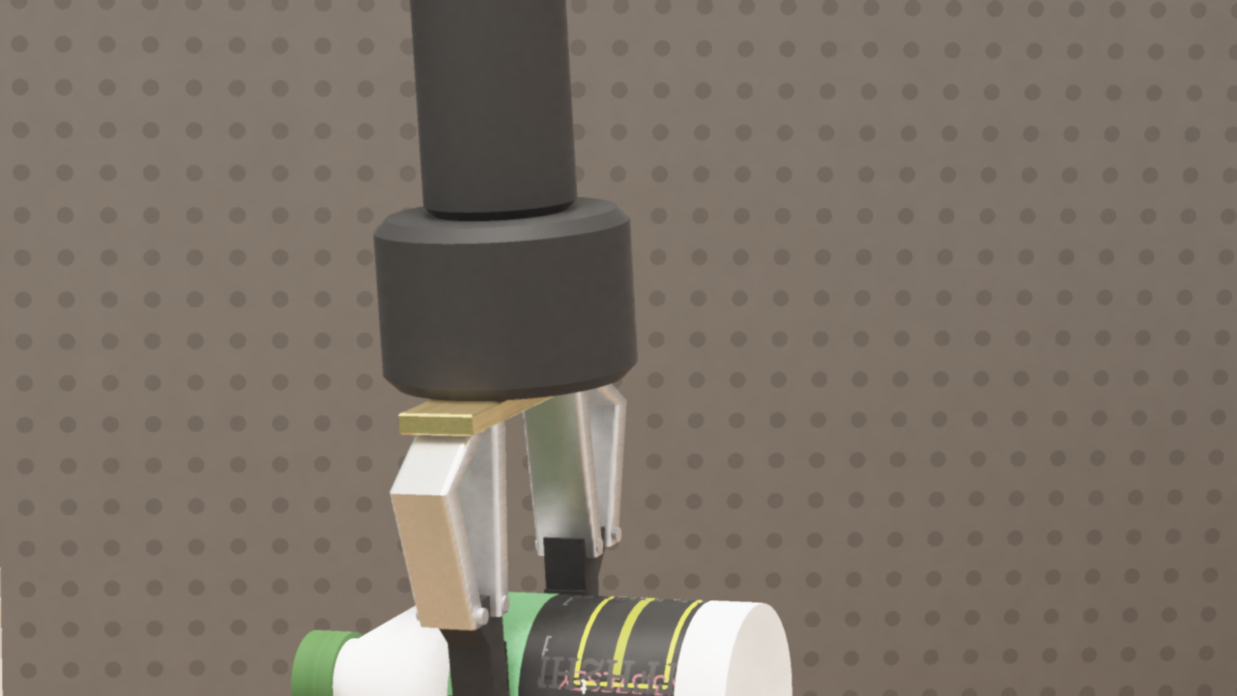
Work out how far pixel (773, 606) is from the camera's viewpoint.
about 3.61 meters
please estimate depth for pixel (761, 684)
about 0.96 meters
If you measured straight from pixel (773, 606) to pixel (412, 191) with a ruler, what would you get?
about 0.60 meters
